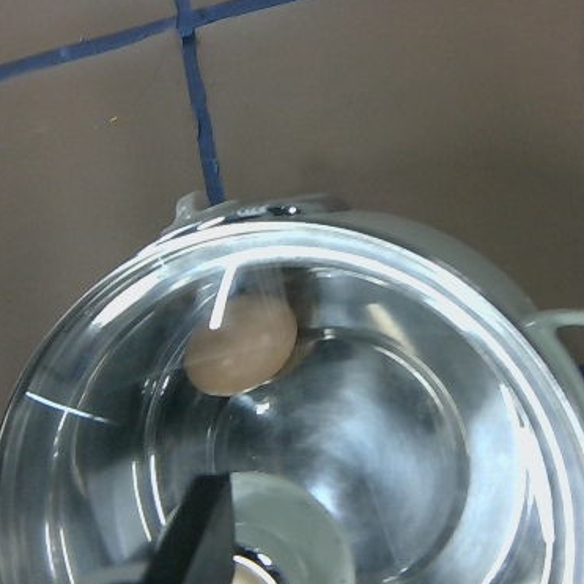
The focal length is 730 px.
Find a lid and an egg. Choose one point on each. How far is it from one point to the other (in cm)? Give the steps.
Lid: at (314, 356), depth ≈ 36.2 cm
Egg: at (233, 356), depth ≈ 34.4 cm
Gap across the image ≈ 3.6 cm
Depth gap = 36.2 − 34.4 = 1.8 cm
Total distance = √(gap across the image² + depth gap²) = √(3.6² + 1.8²) = 4.0 cm
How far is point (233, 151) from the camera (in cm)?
41.7
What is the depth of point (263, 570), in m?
0.211
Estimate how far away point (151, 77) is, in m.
0.426
